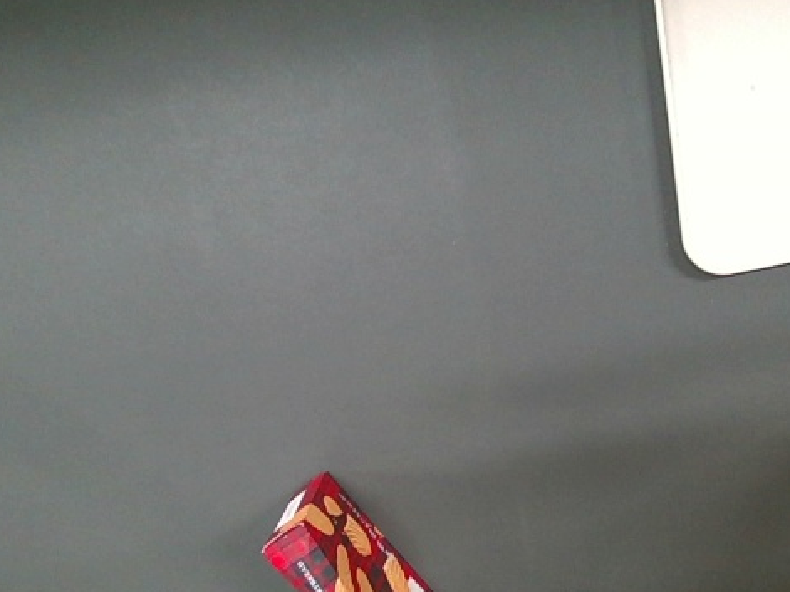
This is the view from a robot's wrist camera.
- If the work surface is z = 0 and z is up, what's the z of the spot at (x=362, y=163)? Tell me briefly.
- It's 0.000 m up.
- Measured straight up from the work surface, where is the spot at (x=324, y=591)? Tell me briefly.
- Its height is 0.108 m.
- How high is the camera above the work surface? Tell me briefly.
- The camera is at 0.540 m.
